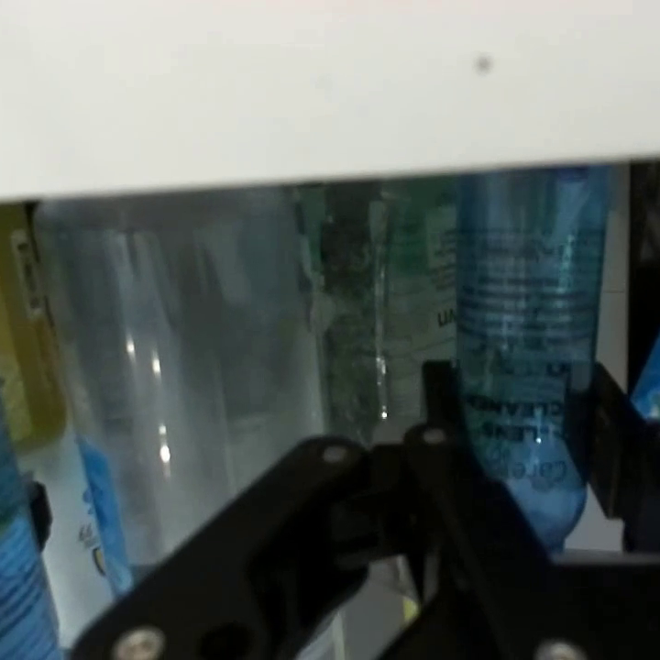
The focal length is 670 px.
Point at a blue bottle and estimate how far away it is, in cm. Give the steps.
Location: (532, 227)
Edge pixels: (457, 353), (593, 359)
Size in the image = sqrt((593 - 457)^2 + (359 - 353)^2) = 136 px
Actual size ≈ 2.9 cm
Distance = focal length * actual size / size in the image = 670 * 2.9 / 136 = 14.3 cm
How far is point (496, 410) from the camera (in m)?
0.142
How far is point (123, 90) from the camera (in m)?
0.065
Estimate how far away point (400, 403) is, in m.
0.187
